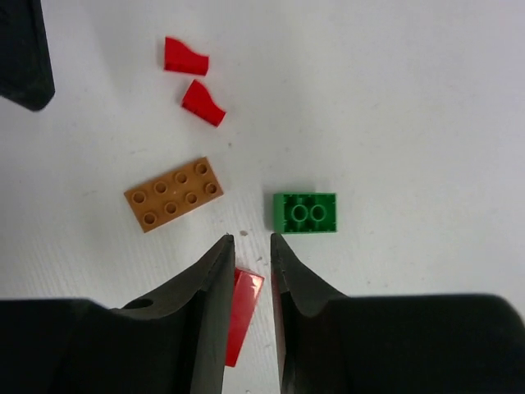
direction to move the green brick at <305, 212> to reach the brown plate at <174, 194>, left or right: left
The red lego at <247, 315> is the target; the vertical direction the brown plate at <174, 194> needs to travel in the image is down.
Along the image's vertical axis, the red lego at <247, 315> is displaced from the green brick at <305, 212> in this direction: down.
